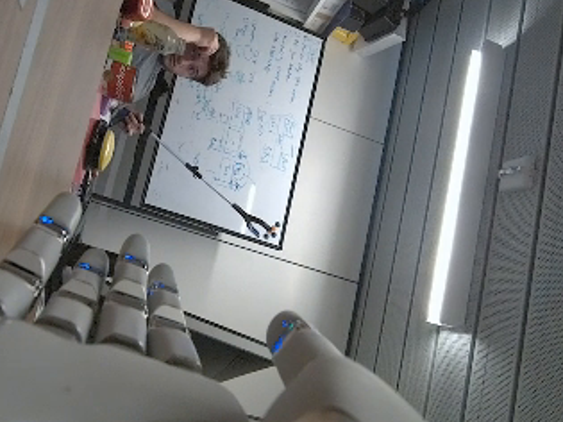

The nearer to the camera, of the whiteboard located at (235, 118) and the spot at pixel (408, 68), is the whiteboard located at (235, 118).
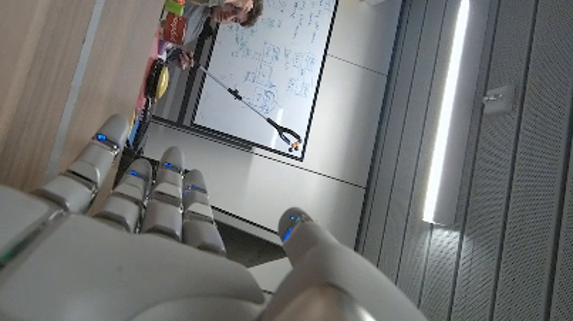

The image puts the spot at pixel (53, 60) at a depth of 0.19 m.
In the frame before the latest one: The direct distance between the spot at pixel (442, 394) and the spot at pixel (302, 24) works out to 1.98 m.
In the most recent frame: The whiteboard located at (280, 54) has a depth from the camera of 2.21 m.
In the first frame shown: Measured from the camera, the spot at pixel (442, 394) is 1.87 m away.
